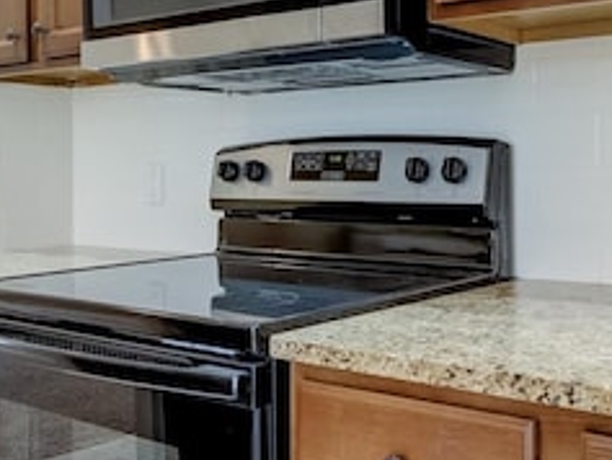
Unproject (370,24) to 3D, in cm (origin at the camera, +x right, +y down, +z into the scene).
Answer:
(11, -34, 137)

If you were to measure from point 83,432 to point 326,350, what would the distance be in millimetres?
596

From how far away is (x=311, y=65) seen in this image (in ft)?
5.34

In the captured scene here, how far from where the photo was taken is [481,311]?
1.32 meters

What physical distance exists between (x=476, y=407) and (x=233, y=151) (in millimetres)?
1206

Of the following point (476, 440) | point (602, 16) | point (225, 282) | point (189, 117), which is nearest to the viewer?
point (476, 440)

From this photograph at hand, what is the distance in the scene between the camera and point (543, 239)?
161 cm

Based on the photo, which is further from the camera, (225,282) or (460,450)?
(225,282)

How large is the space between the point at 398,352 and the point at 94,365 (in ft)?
1.95

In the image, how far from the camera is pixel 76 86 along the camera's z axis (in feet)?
8.49

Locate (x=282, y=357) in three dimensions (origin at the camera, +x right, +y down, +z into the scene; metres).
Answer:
(-0.02, 0.17, 1.18)

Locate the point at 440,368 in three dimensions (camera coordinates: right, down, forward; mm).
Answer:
(163, 164, 1004)

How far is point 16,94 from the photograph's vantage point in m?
2.55

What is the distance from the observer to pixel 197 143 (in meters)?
2.26

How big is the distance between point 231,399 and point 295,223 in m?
0.75

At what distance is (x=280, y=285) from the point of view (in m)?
1.61

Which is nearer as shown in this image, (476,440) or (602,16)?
(476,440)

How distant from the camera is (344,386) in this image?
1.13 m

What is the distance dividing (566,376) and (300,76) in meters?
1.05

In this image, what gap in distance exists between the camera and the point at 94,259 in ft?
7.47

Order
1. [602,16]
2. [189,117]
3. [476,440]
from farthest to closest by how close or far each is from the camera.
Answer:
1. [189,117]
2. [602,16]
3. [476,440]

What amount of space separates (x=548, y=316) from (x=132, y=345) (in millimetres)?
642

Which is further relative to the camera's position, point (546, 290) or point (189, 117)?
point (189, 117)
